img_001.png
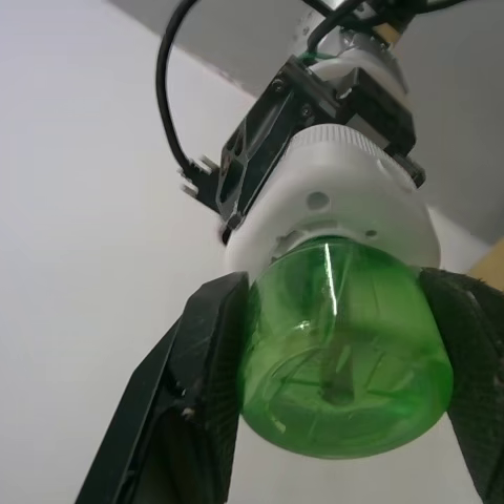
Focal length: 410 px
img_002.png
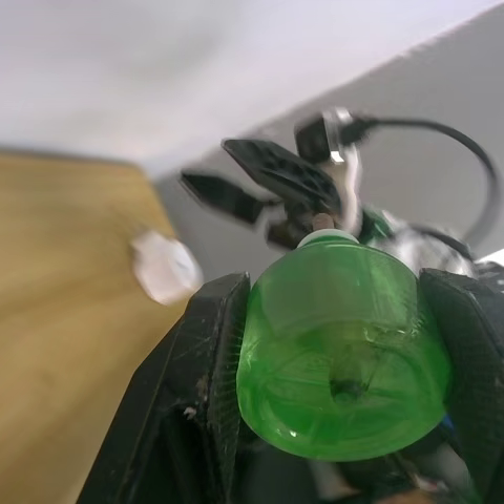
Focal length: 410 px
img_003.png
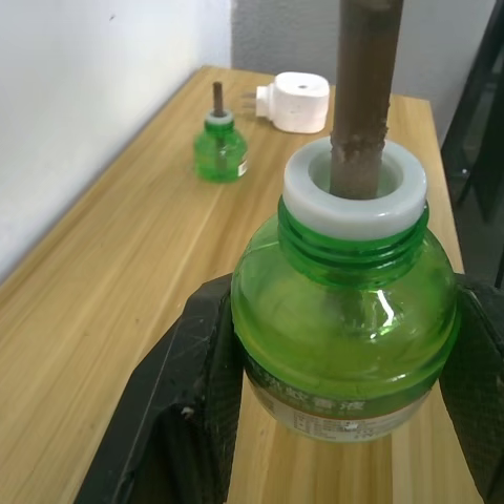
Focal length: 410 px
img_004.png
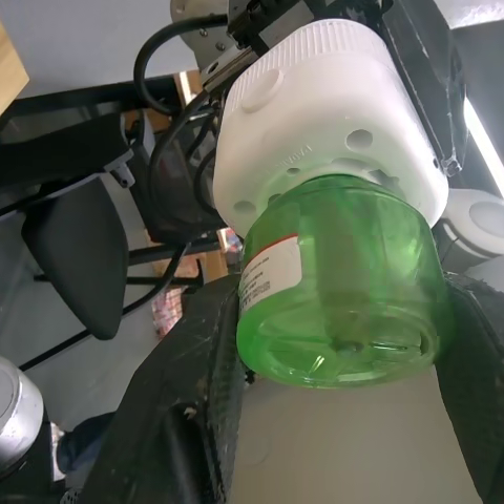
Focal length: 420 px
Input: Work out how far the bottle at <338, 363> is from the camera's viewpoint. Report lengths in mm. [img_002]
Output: 80 millimetres
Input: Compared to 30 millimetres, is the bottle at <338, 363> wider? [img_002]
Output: yes
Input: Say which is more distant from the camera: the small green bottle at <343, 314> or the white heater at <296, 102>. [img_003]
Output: the white heater
